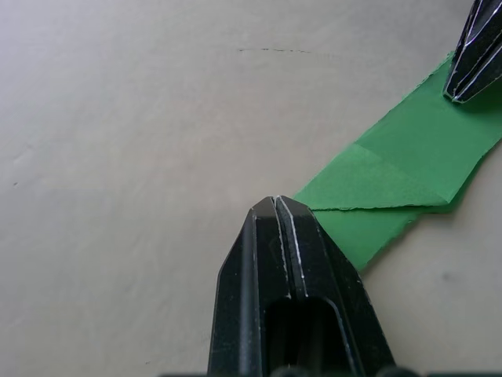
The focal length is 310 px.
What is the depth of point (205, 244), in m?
0.093
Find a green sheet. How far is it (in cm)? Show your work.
Location: (409, 166)
Endpoints: (381, 120), (454, 205)
Apparent size = sqrt((454 - 381)^2 + (205 - 120)^2) = 112 px
Actual size ≈ 4.1 cm
Depth = focal length * actual size / apparent size = 310 * 4.1 / 112 = 11.3 cm
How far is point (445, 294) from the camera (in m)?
0.093
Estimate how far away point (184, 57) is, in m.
0.127
